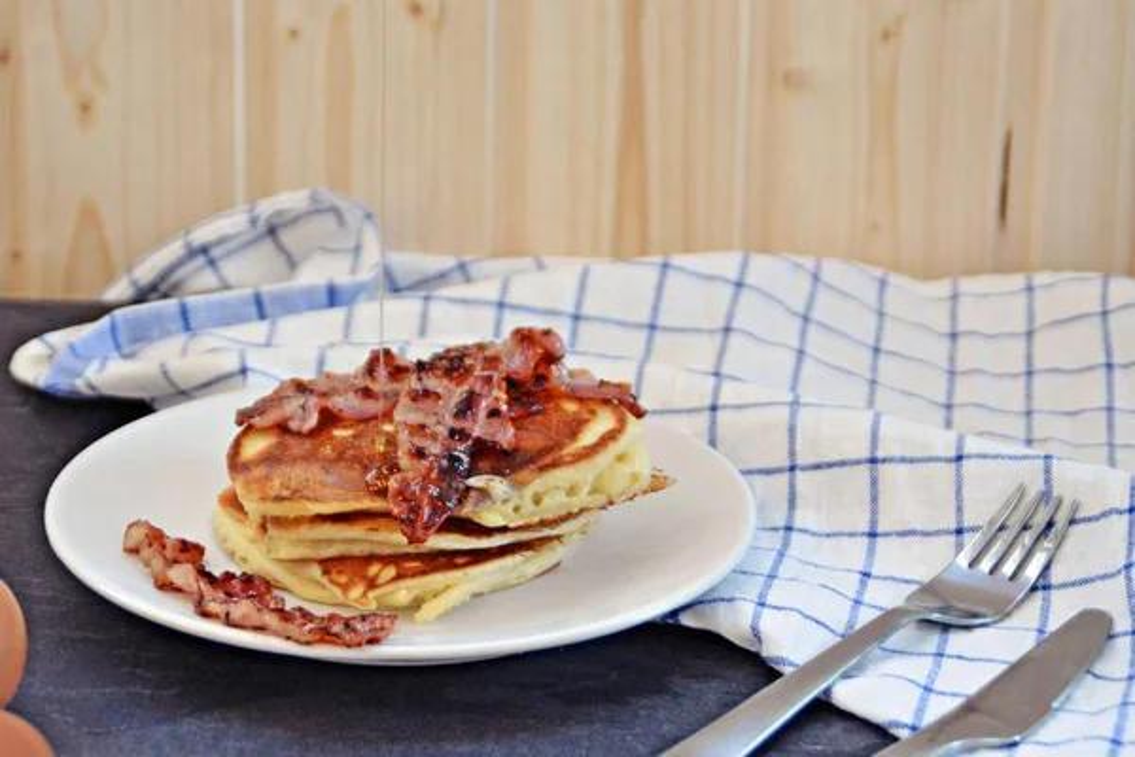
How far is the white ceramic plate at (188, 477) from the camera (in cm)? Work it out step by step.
Opposite edges: (44, 503), (740, 561)
Physical size ≈ 21.2 cm
Size in pixels = √((740 − 44)² + (561 − 503)²) = 698 px
Focal length ≈ 2780 px
Depth = focal length × physical size ÷ size in pixels = 2780 × 21.2 ÷ 698 = 84.4 cm
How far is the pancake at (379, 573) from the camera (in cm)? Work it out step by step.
Opposite edges: (213, 528), (566, 555)
Physical size ≈ 10.2 cm
Size in pixels = √((566 − 213)² + (555 − 528)²) = 354 px
Depth = focal length × physical size ÷ size in pixels = 2780 × 10.2 ÷ 354 = 80.1 cm
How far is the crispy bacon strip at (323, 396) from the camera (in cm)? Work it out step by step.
Opposite edges: (236, 424), (411, 363)
Physical size ≈ 5.7 cm
Size in pixels = √((411 − 236)² + (424 − 363)²) = 185 px
Depth = focal length × physical size ÷ size in pixels = 2780 × 5.7 ÷ 185 = 85.7 cm
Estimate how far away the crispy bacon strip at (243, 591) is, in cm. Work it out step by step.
Opposite edges: (122, 541), (383, 641)
Physical size ≈ 7.9 cm
Size in pixels = √((383 − 122)² + (641 − 541)²) = 280 px
Depth = focal length × physical size ÷ size in pixels = 2780 × 7.9 ÷ 280 = 78.4 cm
